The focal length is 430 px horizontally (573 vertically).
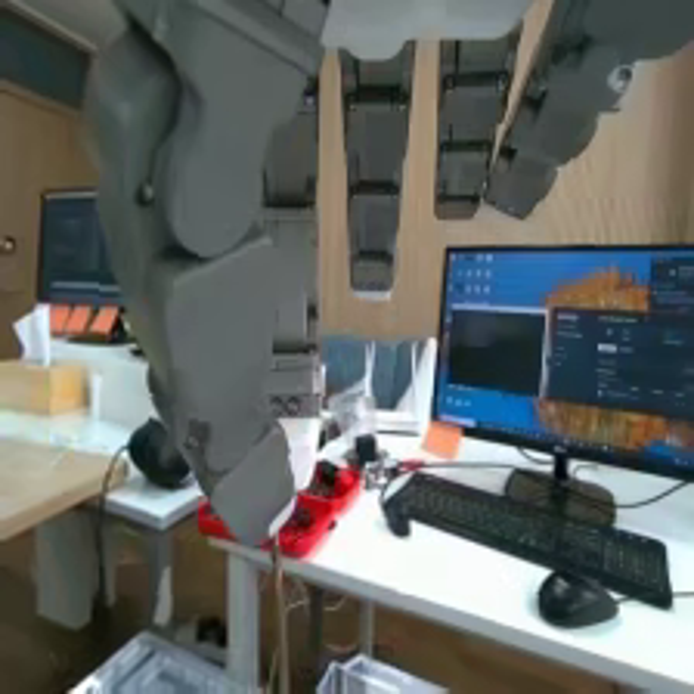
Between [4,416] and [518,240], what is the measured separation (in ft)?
7.730

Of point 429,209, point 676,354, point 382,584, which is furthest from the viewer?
point 429,209

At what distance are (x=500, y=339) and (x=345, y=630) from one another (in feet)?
3.751

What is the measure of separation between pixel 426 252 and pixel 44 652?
229.2cm

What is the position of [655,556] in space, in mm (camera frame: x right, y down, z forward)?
(466, 244, 645)

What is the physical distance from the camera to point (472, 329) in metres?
0.929

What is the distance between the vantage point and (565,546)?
660 millimetres

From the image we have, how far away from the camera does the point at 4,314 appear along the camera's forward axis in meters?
3.341

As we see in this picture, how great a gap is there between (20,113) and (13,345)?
1.384 m

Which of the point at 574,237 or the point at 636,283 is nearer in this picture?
the point at 636,283

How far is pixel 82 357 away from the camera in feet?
4.153

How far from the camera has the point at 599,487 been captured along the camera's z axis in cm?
87.1

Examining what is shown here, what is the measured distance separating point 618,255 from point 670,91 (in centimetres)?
193.2

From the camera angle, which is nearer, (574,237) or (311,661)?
(311,661)

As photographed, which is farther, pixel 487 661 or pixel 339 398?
pixel 487 661

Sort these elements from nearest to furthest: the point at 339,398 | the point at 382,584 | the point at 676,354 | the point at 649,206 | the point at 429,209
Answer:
the point at 382,584 < the point at 676,354 < the point at 339,398 < the point at 649,206 < the point at 429,209

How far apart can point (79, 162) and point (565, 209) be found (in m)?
3.867

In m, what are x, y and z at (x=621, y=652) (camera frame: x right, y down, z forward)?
(0.313, 0.269, 0.489)

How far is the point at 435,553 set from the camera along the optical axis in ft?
2.167

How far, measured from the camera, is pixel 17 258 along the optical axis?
3365mm

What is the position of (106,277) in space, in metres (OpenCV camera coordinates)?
(-0.804, -0.168, 1.385)

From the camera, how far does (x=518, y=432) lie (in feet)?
2.829

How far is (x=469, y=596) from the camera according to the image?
0.567 metres
